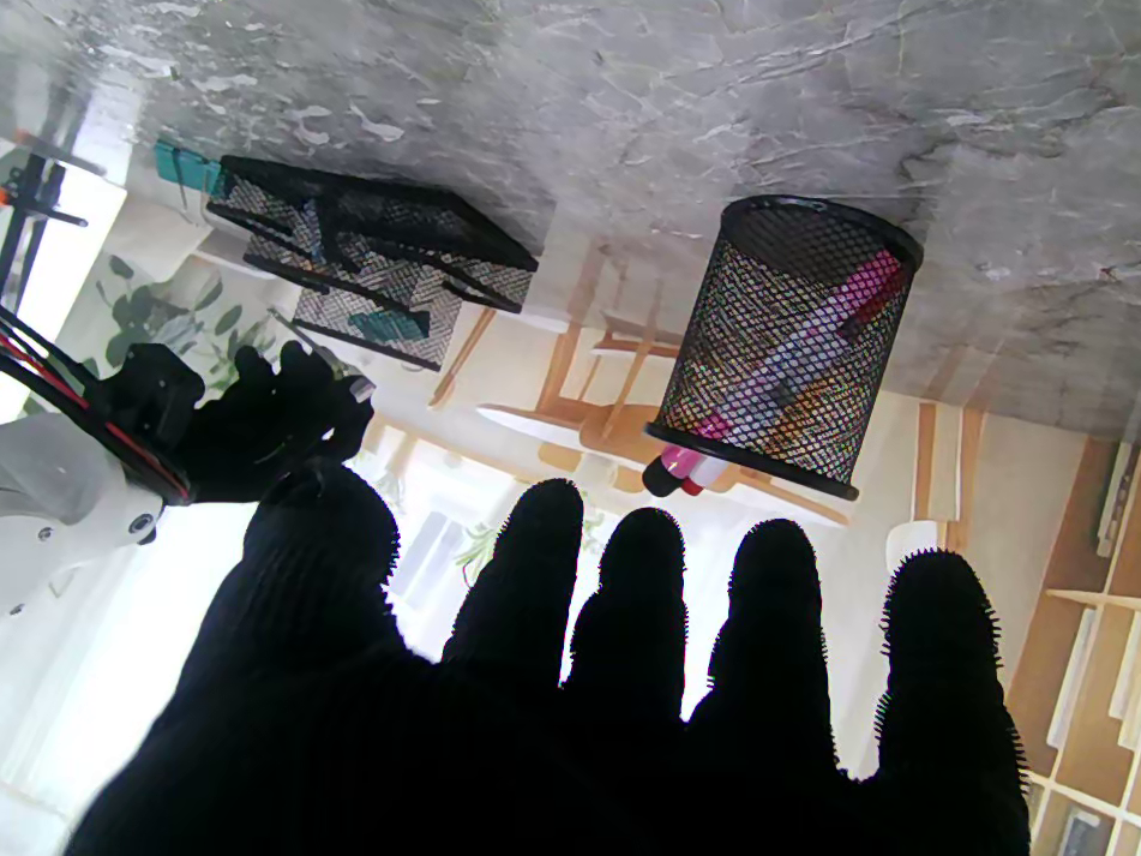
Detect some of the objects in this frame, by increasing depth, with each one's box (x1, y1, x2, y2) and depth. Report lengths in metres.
black mesh pen holder: [647, 196, 923, 499]; 0.250 m
white book: [1046, 607, 1098, 749]; 0.399 m
black mesh desk organizer: [209, 157, 536, 371]; 0.431 m
white book: [1097, 442, 1136, 558]; 0.433 m

